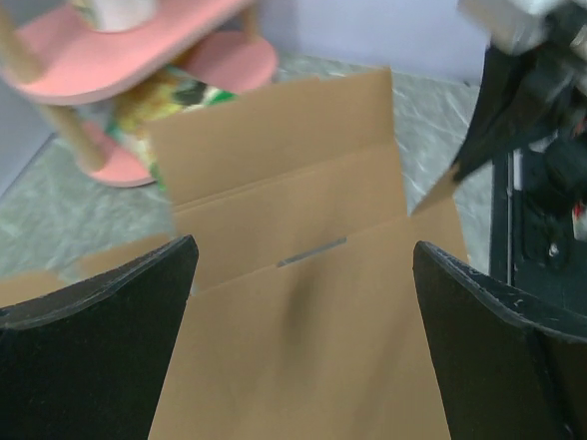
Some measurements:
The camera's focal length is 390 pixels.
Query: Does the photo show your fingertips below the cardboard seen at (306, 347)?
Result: no
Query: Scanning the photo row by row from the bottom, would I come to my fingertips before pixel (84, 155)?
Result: yes
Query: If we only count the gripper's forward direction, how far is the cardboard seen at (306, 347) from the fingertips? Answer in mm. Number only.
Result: 34
